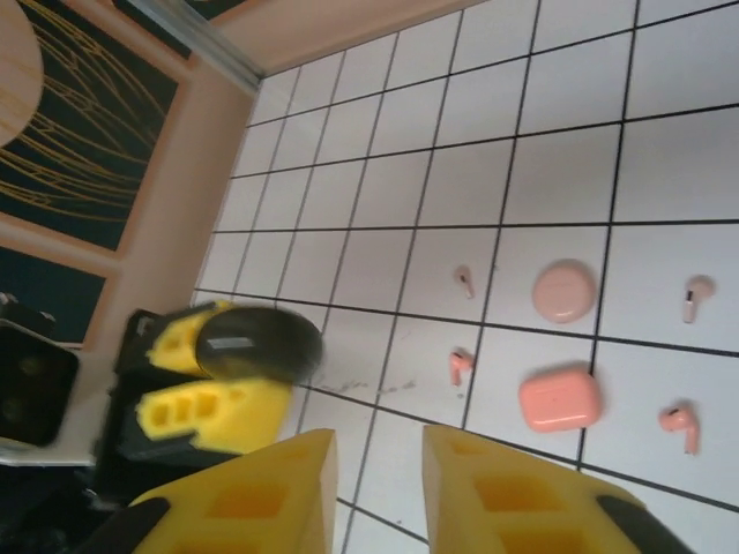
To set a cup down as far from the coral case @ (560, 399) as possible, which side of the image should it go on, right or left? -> Left
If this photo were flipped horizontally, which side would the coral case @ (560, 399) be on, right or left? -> Left
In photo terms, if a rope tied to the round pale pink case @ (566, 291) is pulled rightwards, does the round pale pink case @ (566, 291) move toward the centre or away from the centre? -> Away from the centre
